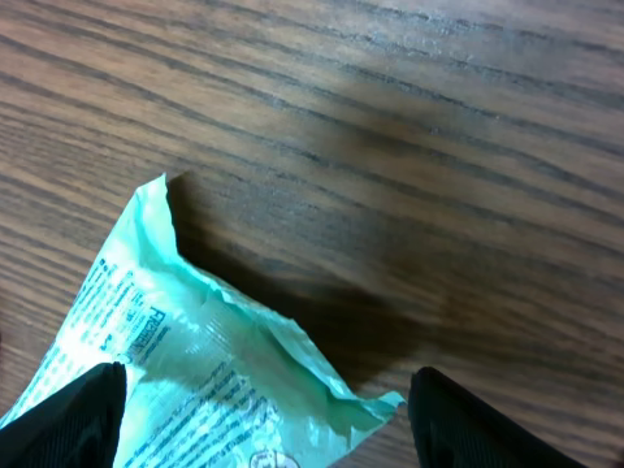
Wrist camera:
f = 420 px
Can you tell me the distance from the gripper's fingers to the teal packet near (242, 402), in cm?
roughly 0.7 cm
